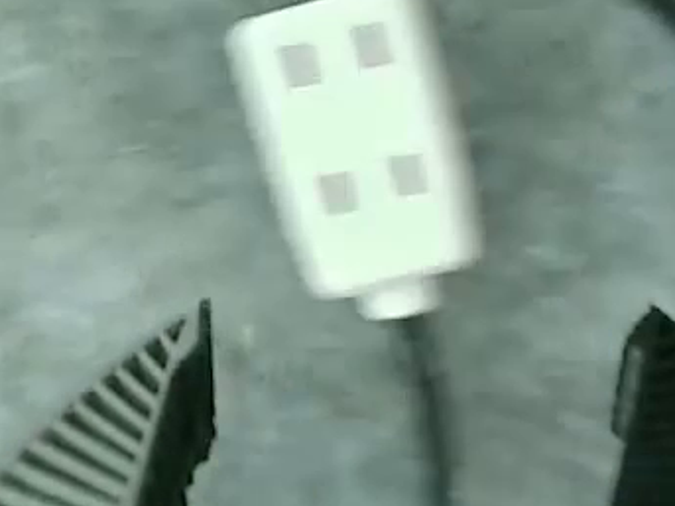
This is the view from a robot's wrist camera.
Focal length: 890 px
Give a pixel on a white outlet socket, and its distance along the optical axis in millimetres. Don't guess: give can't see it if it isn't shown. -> (353, 142), 108mm
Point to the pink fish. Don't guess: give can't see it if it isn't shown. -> can't see it
